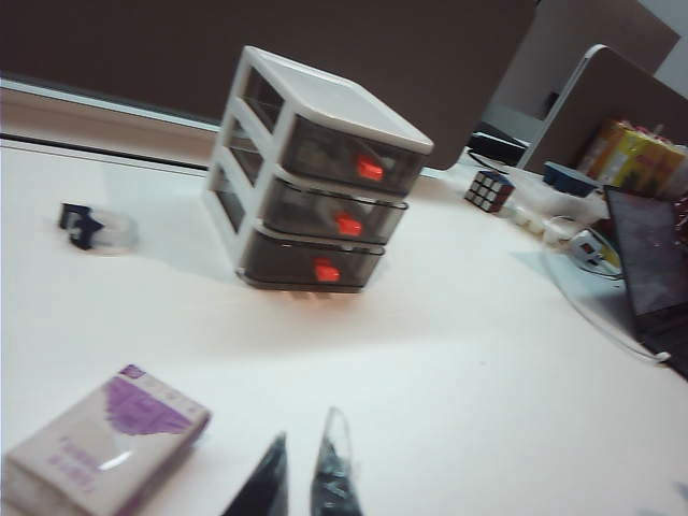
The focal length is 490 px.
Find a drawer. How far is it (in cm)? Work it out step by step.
Pixel: (325, 173)
Endpoints: (346, 183), (360, 136)
Span in the image = sqrt((360 - 346)^2 + (183 - 136)^2) = 49 px
Real span: about 4.0 cm
Distance from the camera = focal length * real span / span in the image = 490 * 4.0 / 49 = 40.0 cm
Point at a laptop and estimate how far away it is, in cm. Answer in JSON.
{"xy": [650, 269], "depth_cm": 72.8}
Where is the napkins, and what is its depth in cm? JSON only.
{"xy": [106, 441], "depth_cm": 22.0}
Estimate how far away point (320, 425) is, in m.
0.321
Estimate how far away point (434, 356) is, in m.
0.442
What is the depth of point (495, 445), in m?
0.373
